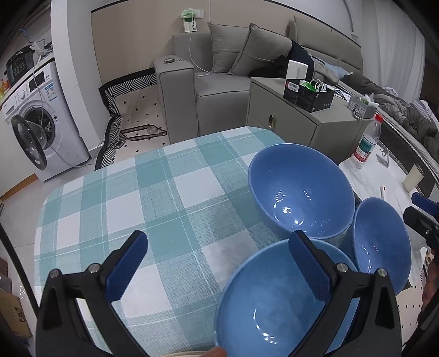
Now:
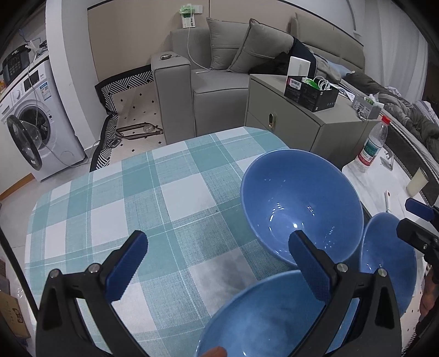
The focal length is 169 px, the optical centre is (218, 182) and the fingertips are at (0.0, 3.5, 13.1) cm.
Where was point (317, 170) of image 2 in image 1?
[313, 161]
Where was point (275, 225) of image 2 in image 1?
[279, 211]
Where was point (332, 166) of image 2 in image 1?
[328, 159]
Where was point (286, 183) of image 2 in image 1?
[286, 174]
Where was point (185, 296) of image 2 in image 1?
[199, 275]
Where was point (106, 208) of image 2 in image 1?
[121, 199]
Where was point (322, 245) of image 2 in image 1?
[320, 226]
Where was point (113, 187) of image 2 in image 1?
[127, 180]
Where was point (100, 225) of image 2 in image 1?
[116, 214]
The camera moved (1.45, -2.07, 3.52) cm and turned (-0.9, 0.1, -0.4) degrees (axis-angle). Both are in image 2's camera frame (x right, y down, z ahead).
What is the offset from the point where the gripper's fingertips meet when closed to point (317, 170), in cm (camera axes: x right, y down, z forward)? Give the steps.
Same point in image 1: (313, 161)
Lens distortion: too large to triangulate
Estimated depth ≈ 22.3 cm
Right of the camera ≈ 14.9 cm
Down from the camera ≈ -1.8 cm
From the fingertips = (right, down, depth) - fingertips = (14.9, -1.8, 22.3) - (0.0, 3.5, 13.1) = (14.9, -5.3, 9.2) cm
Between the fingers? no
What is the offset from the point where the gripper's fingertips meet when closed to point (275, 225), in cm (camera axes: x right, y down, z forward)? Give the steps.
Same point in image 1: (279, 211)
Lens distortion: too large to triangulate
Estimated depth ≈ 22.4 cm
Right of the camera ≈ 8.1 cm
Down from the camera ≈ 6.2 cm
From the fingertips = (right, down, depth) - fingertips = (8.1, 6.2, 22.4) - (0.0, 3.5, 13.1) = (8.1, 2.7, 9.3) cm
Between the fingers? no
